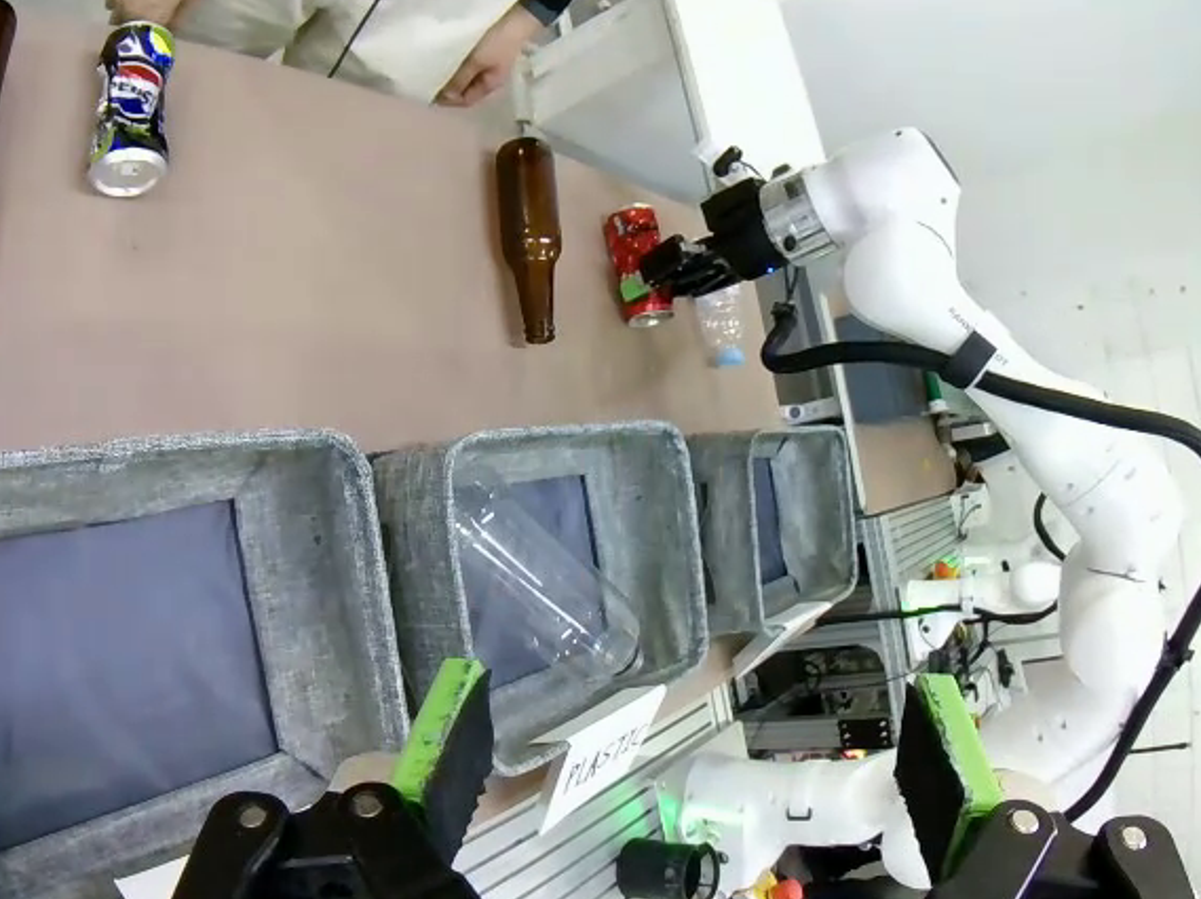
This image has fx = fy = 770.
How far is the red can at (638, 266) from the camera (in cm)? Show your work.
Physical size ≈ 13.2 cm
Edge pixels: (627, 208), (651, 326)
Apparent size = √((651 − 627)² + (326 − 208)²) = 120 px
Distance = focal length × physical size ÷ apparent size = 770 × 13.2 ÷ 120 = 84.7 cm
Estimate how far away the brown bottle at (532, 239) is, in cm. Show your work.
Physical size ≈ 5.1 cm
Edge pixels: (503, 242), (560, 238)
Apparent size = √((560 − 503)² + (242 − 238)²) = 57 px
Distance = focal length × physical size ÷ apparent size = 770 × 5.1 ÷ 57 = 68.9 cm
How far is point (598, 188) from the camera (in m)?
0.810
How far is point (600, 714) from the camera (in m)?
0.570
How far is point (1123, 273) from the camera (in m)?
2.604
